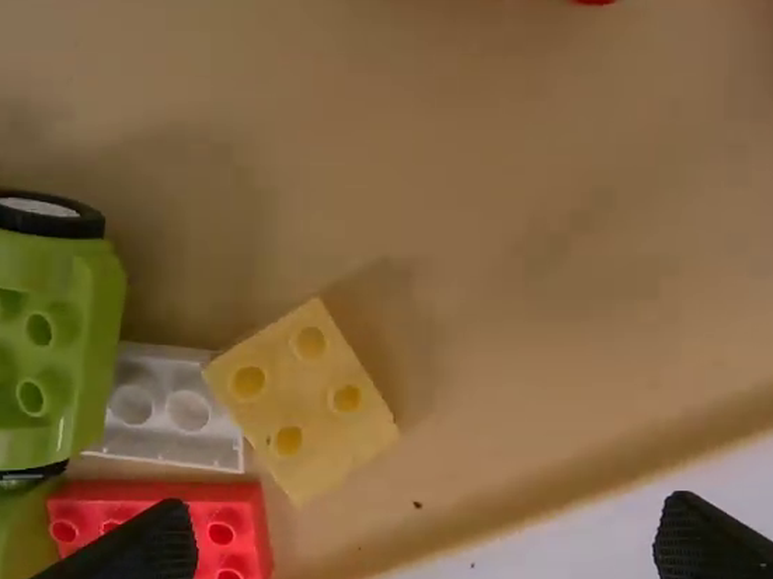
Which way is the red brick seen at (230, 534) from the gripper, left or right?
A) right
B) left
B
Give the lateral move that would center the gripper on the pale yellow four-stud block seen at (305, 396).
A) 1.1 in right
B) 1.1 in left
B
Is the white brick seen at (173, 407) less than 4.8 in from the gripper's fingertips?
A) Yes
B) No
A
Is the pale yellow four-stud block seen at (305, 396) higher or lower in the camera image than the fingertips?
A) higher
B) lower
A
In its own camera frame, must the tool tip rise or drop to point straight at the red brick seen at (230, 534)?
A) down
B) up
A
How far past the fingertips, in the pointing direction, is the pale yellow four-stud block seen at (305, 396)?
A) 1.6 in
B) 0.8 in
A
